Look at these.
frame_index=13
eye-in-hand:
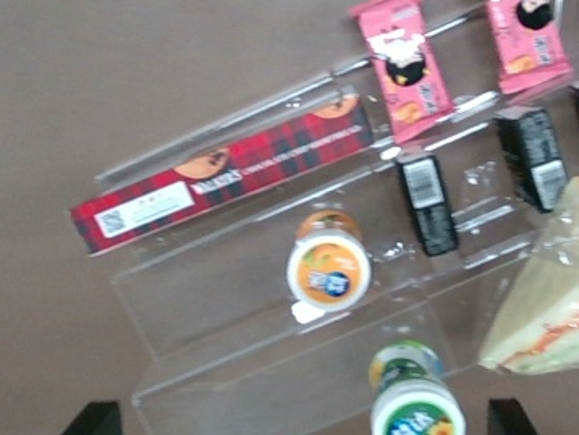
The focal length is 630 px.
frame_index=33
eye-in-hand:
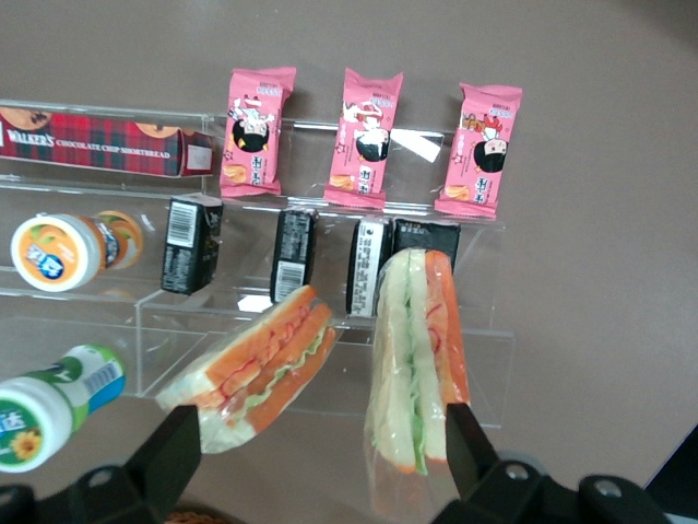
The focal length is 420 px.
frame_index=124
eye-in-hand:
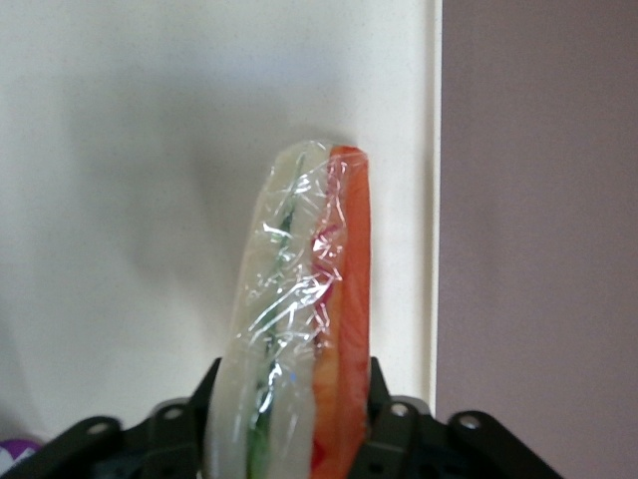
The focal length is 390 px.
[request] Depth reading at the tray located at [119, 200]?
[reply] 196 mm.
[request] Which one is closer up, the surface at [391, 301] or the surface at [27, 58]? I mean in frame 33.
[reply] The surface at [391, 301].
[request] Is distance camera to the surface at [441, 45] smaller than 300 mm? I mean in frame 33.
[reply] Nope.
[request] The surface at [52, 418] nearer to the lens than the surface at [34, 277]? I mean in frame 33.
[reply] Yep.
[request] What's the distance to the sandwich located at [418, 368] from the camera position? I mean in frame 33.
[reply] 248 mm.
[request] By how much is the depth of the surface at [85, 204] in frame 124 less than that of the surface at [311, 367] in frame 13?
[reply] 360 mm.
